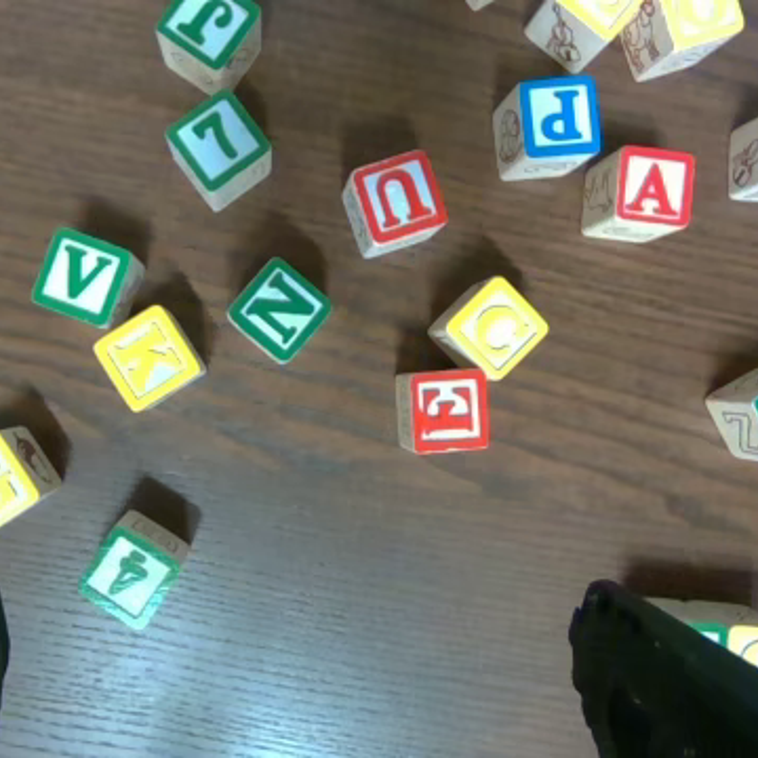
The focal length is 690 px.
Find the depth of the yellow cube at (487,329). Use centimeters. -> Roughly 26 cm
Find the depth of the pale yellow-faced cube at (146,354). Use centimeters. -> Roughly 25 cm
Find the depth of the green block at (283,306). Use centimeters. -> Roughly 26 cm
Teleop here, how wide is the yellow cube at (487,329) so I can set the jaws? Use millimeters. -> Roughly 34 mm
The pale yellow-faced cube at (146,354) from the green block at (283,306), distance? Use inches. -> Roughly 2 in
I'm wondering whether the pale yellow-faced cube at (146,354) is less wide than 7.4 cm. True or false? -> True
